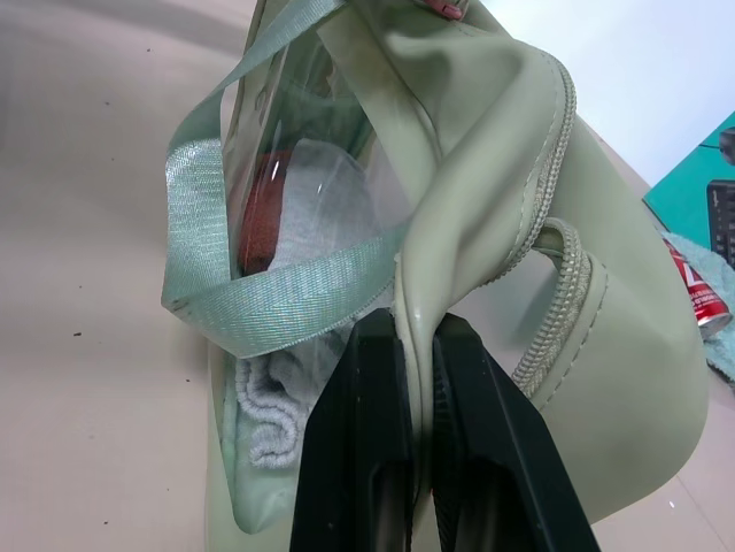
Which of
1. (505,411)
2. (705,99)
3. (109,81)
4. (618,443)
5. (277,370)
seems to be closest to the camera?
(505,411)

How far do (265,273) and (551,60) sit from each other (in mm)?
86

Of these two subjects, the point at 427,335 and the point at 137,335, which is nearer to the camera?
the point at 427,335

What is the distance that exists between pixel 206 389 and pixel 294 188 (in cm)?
9.3

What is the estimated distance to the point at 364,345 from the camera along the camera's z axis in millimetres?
74

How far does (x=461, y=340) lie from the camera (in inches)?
3.02

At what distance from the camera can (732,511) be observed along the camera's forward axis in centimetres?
27.2

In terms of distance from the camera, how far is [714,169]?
1.699 feet

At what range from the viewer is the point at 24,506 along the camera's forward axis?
0.479 ft

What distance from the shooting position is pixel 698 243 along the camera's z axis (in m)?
0.516

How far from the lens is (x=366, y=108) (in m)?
0.140

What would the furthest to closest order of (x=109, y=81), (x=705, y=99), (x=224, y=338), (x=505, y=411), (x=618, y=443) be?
(x=705, y=99) > (x=109, y=81) > (x=224, y=338) > (x=618, y=443) > (x=505, y=411)

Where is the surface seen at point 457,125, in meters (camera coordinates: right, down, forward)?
(0.026, -0.039, 0.119)

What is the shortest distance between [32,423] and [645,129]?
30.23 inches

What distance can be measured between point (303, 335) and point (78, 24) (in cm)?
35.9

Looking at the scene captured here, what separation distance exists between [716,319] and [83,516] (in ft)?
1.343

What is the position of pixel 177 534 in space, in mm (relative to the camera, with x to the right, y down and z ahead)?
(-64, 90, 157)

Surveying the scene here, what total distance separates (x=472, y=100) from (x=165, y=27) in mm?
376

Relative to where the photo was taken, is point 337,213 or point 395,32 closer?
point 395,32

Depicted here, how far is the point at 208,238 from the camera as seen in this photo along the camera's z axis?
149mm

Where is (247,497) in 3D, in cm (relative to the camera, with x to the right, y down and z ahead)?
(-3.9, 7.7, 15.6)

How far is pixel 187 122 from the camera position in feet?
0.530

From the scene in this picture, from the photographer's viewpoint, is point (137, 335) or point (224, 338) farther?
point (137, 335)
